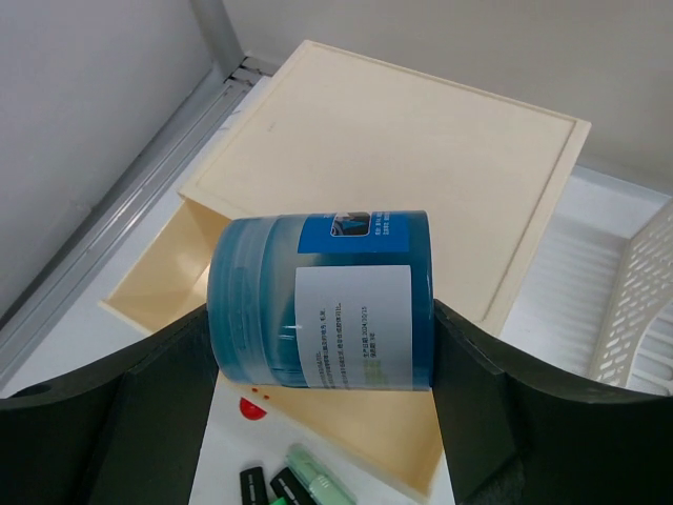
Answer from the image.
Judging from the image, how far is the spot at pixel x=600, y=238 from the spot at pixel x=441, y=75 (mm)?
282mm
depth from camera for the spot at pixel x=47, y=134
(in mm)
566mm
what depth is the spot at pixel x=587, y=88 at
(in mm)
450mm
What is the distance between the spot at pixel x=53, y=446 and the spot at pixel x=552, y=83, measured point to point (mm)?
542mm
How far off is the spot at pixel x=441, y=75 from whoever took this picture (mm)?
537mm
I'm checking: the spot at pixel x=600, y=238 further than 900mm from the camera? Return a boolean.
false
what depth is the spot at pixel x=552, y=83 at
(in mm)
465mm
